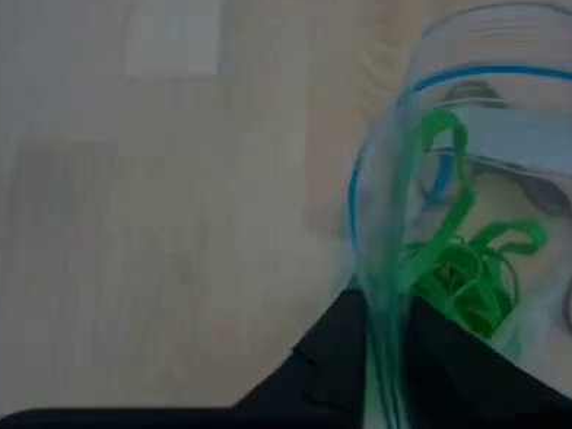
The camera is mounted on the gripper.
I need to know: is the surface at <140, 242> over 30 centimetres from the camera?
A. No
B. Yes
A

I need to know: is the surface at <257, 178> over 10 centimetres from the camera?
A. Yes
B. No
A

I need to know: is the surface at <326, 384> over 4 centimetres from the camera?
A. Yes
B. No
A

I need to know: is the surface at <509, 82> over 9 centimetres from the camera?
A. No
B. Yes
B

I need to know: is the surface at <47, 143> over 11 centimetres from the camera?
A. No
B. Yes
B

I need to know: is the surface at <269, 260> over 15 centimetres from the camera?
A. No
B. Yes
B

